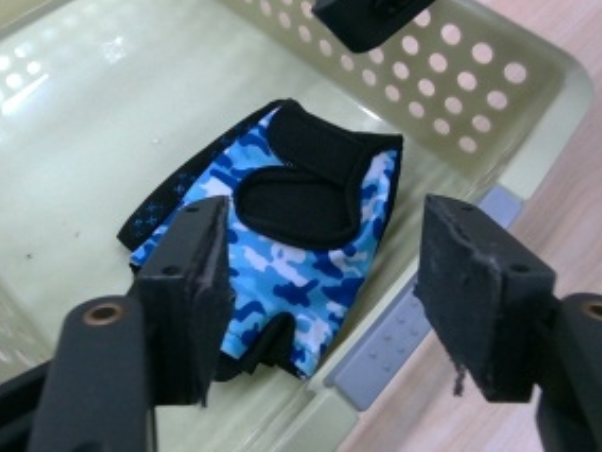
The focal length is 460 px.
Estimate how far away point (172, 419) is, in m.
0.181
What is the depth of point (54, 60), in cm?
26.7
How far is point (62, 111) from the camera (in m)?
0.250
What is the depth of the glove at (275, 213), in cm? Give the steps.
Real size ≈ 9.7 cm
Endpoints: (219, 140), (348, 309)
Size in the image = √((348 − 219)² + (309 − 140)²) = 213 px
Distance from the camera = focal length × real size ÷ size in the image = 460 × 9.7 ÷ 213 = 20.9 cm
